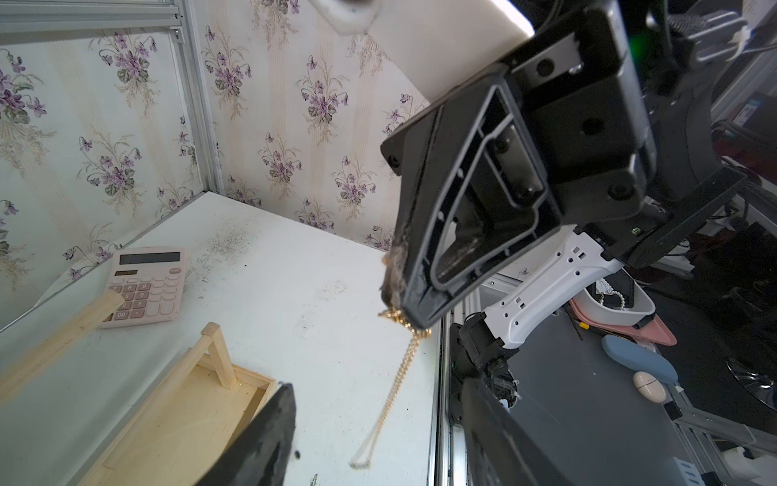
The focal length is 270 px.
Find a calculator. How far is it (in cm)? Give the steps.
Location: (147, 270)
Edges: (142, 247), (142, 324)
Apparent span = 324 - 247 = 77 px
True span ≈ 15.1 cm
Distance from the camera = focal length * true span / apparent span = 270 * 15.1 / 77 = 52.9 cm
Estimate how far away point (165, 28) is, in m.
0.568
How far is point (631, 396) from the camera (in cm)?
59.8
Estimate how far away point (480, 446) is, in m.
0.085
